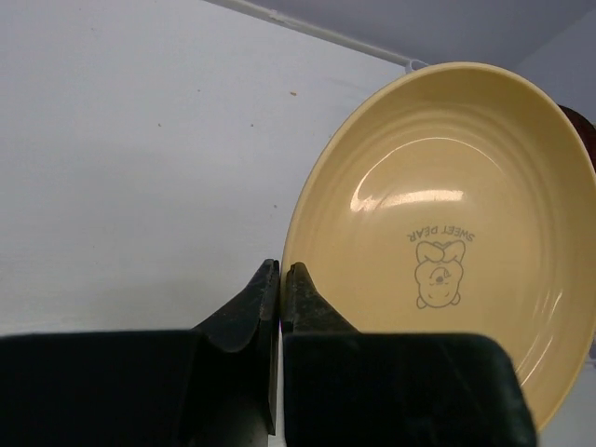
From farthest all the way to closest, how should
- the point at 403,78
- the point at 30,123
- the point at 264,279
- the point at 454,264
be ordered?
1. the point at 30,123
2. the point at 454,264
3. the point at 403,78
4. the point at 264,279

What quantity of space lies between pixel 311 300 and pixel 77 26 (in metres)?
0.433

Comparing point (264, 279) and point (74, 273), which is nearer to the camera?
point (264, 279)

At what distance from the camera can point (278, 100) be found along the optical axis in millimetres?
485

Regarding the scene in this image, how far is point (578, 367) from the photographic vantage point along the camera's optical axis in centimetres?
20.0

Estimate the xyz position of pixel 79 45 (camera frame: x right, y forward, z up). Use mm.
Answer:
(-228, 372, 190)

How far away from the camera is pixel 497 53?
76.1 centimetres

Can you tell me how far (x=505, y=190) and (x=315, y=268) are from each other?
12.2cm

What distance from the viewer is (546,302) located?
0.694 ft

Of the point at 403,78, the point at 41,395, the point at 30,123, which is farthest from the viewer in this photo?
the point at 30,123

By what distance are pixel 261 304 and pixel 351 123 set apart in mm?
86

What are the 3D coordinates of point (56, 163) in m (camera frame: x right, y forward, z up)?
(-0.216, 0.318, 0.058)

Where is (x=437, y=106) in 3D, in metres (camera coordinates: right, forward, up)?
(0.065, 0.172, 0.058)

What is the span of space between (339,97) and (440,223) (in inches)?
16.30

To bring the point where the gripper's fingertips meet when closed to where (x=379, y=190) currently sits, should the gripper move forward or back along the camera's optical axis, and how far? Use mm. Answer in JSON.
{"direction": "forward", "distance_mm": 25}

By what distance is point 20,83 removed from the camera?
1.078ft

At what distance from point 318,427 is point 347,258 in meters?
0.141

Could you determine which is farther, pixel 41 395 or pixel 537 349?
pixel 537 349

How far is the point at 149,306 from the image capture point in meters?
0.312

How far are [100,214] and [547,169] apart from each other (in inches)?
13.30

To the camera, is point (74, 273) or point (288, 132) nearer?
point (74, 273)

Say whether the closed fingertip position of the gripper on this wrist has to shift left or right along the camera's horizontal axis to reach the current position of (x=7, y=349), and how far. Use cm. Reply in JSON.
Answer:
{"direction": "left", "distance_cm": 2.1}

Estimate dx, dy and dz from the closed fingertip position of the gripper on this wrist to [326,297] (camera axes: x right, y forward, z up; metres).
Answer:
(0.017, 0.013, -0.014)

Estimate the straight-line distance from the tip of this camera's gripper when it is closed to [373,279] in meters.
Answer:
0.049

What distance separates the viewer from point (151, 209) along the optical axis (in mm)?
344

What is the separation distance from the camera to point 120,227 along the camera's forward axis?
0.325 meters

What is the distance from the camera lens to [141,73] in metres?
0.395
